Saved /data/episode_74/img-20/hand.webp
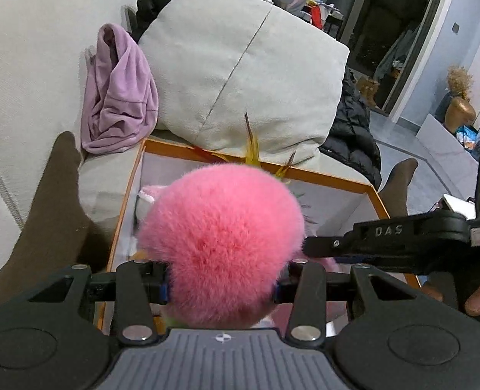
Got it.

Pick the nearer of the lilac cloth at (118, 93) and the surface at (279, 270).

The surface at (279, 270) is the nearer one.

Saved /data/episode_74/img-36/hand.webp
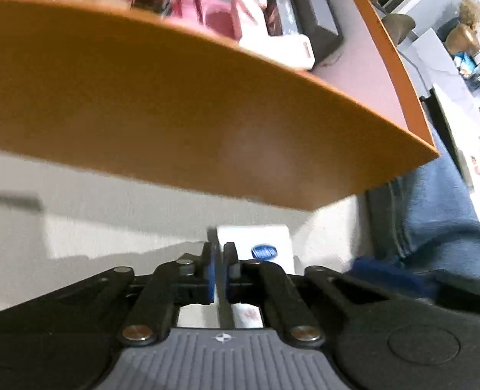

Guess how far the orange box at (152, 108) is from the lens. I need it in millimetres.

Somewhere near 107 mm.

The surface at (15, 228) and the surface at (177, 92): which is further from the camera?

That would be the surface at (15, 228).

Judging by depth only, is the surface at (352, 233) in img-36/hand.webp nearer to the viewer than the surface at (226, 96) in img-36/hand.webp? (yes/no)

No.

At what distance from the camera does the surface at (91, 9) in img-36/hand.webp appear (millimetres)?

It's about 60 mm away.

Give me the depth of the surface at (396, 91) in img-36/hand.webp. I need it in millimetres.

About 170 mm from the camera.

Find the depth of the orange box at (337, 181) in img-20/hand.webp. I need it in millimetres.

It's roughly 349 mm from the lens.

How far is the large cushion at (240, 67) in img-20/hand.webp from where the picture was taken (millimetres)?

492 mm or so.

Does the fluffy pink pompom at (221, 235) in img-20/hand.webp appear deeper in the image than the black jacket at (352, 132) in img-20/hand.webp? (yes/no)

No.

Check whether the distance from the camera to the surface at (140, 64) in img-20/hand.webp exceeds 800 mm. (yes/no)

No.

